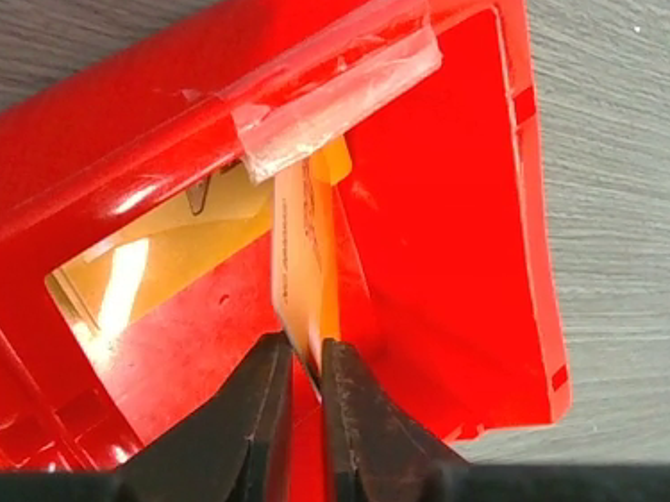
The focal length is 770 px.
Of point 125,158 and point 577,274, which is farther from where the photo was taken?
point 577,274

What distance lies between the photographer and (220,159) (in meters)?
0.127

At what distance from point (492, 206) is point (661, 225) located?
236mm

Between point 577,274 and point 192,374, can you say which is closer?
point 192,374

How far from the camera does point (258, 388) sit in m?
0.109

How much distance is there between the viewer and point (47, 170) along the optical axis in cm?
14.6

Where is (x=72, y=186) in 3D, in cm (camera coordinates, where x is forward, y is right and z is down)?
(11.4, -3.9, -1.0)

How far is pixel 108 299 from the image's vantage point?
19.3 cm

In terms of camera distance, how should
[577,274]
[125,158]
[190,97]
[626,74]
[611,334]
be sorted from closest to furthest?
[125,158] → [190,97] → [626,74] → [577,274] → [611,334]

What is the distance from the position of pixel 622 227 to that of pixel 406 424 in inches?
11.87

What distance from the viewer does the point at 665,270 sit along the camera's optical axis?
409mm

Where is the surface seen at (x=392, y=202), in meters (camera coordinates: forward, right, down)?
(0.228, 0.017, -0.014)

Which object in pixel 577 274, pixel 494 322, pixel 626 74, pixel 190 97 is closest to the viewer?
pixel 190 97

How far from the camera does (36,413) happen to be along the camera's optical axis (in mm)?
124

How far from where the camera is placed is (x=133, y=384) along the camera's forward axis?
0.225m

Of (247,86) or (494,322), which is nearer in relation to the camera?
(247,86)

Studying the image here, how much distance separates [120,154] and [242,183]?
0.288 feet

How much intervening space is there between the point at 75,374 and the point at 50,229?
2.6 centimetres

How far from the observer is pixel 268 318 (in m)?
0.248

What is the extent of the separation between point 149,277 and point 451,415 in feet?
0.392

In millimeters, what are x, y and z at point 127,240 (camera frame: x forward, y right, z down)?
(190, -51, -3)

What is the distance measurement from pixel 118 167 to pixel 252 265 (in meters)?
0.121

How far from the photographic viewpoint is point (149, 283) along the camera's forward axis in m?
0.199
